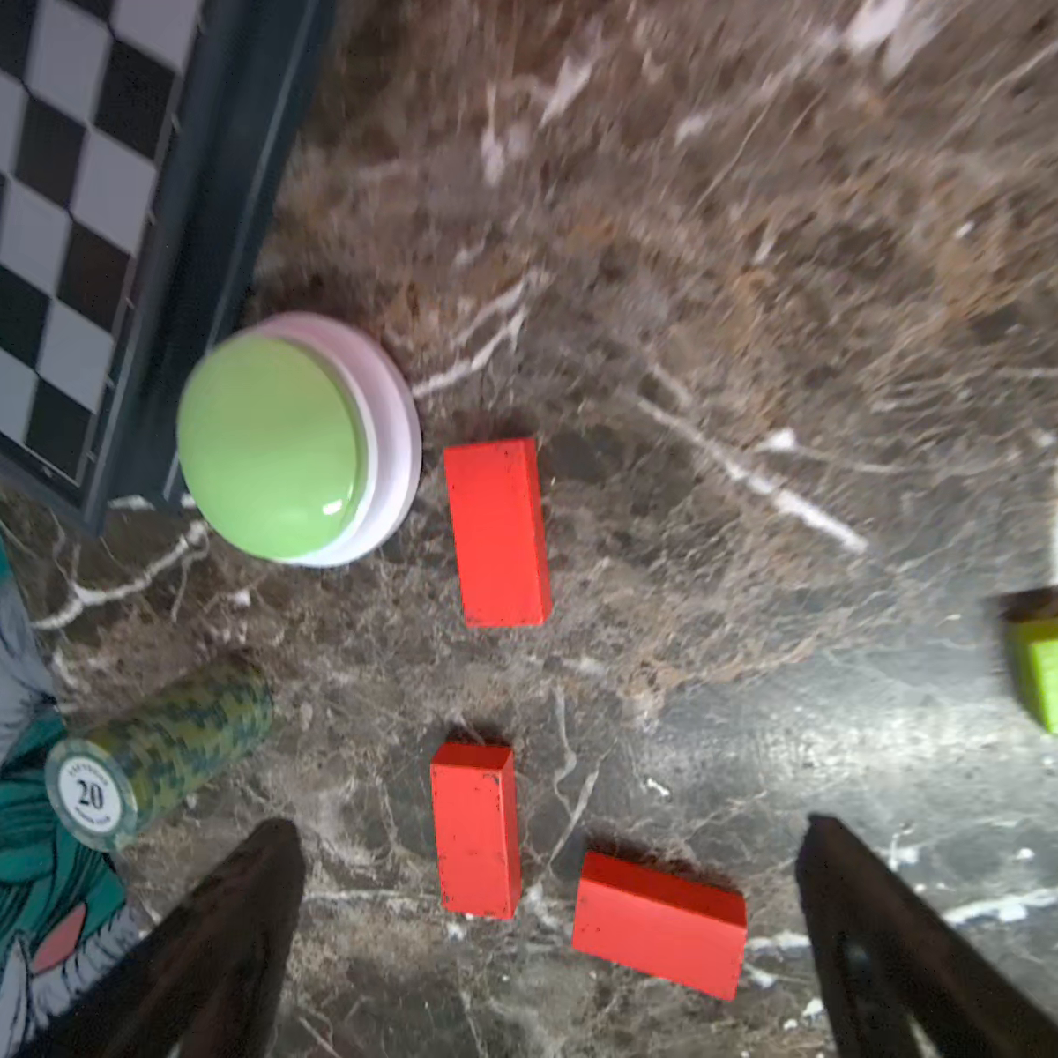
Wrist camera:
Can you tell whether the round green-topped white button at (282,449) is broader than 6.5 cm? Format: JSON
=> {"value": true}
how far away is the black-and-white chequered board at (16,210) from the camera in this shot
In centimeters, please. Round it. Format: JSON
=> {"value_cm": 20}
Range to the round green-topped white button at (282,449) (centimeters)? Round it. Format: JSON
=> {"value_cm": 20}
